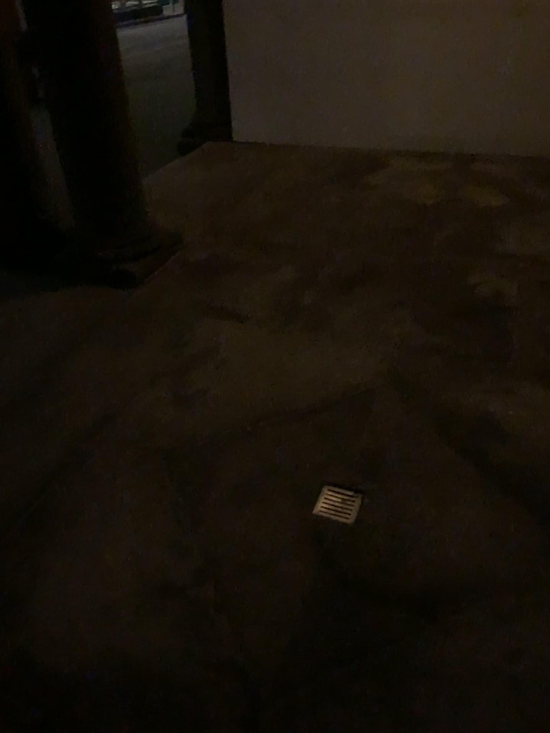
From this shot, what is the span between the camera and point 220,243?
12.7 feet

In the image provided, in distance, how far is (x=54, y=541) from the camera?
1936mm

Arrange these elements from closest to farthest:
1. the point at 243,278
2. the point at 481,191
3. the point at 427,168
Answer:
the point at 243,278
the point at 481,191
the point at 427,168

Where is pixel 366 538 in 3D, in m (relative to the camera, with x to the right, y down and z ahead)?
(0.29, 0.56, 1.90)

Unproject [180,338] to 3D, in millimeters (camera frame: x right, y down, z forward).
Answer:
(-453, -101, 2941)

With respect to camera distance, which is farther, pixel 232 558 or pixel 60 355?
pixel 60 355

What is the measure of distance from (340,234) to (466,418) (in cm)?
189

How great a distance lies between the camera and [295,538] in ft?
6.26

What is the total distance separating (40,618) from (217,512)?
0.60 m

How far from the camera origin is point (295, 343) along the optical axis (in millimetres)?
2857

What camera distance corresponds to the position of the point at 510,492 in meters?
2.03

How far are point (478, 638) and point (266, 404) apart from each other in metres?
1.19

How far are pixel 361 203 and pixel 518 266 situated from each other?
1343 mm

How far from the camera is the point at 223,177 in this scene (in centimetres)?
499

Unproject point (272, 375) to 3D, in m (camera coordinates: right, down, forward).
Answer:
(-0.01, 0.07, 2.65)

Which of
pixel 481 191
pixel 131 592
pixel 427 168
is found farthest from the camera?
pixel 427 168

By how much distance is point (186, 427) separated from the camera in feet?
7.82

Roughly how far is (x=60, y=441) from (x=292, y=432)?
2.95ft

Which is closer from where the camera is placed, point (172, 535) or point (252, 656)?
point (252, 656)

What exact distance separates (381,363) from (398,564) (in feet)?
3.51

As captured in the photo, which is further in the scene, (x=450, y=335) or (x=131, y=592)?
(x=450, y=335)

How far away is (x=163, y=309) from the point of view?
10.5 ft

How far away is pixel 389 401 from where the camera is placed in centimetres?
247
